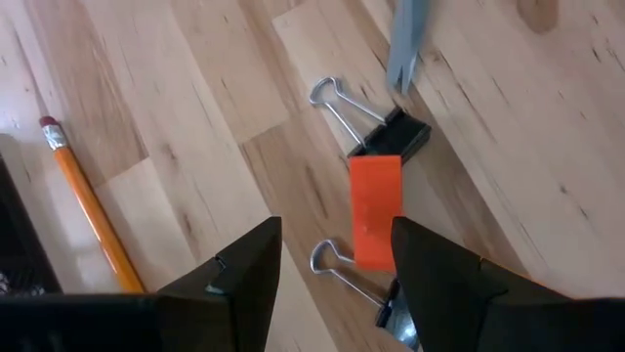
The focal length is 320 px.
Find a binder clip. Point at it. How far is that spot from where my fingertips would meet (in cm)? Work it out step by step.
Where the fingertips would meet: pixel (343, 234), depth ~ 11.0 cm
Binder clip: pixel (400, 135), depth ~ 13.9 cm
Ahead = object depth - fingertip depth = 13.9 - 11.0 = 2.9 cm
Right of the fingertips ~ 2.8 cm
Down from the fingertips ~ -3.8 cm
Total distance = sqrt(ahead**2 + right**2 + down**2) = sqrt(2.9**2 + 2.8**2 + (-3.8)**2) = 5.5 cm
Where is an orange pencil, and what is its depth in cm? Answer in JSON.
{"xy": [53, 132], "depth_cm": 16.7}
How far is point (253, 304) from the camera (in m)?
0.070
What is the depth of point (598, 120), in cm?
13.8
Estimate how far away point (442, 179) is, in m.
0.144
